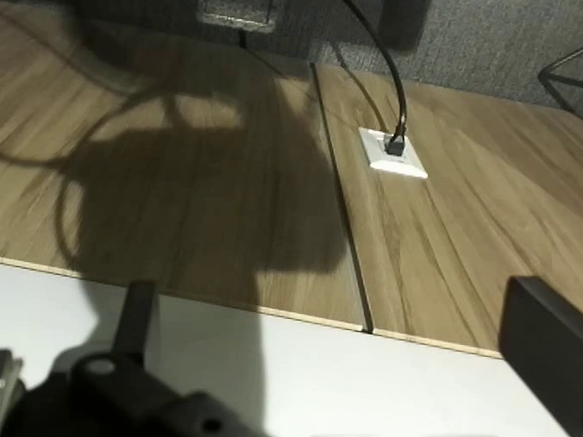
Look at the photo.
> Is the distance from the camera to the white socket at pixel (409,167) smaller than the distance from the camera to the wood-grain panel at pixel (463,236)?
No.
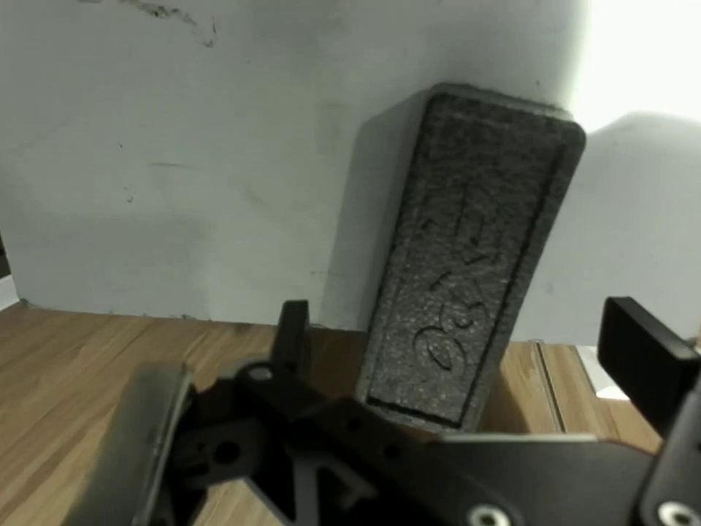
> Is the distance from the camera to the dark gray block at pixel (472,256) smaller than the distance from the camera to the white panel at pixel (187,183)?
Yes.
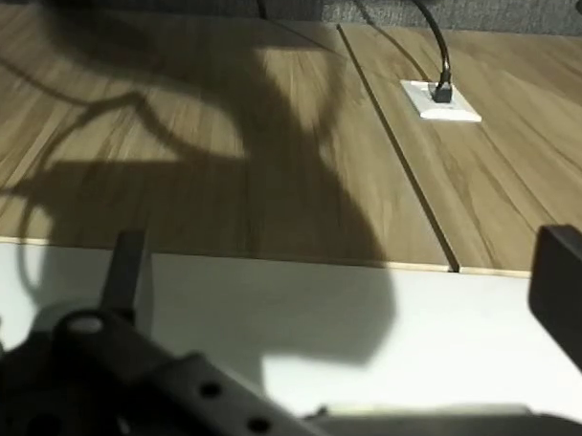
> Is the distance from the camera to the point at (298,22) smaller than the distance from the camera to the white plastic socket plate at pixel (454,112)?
No.
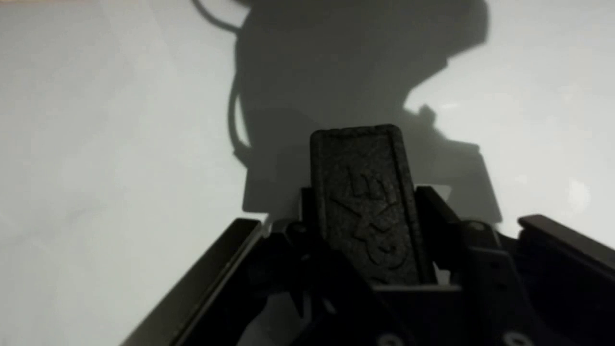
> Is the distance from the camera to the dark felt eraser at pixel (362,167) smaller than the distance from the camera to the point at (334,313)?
No.
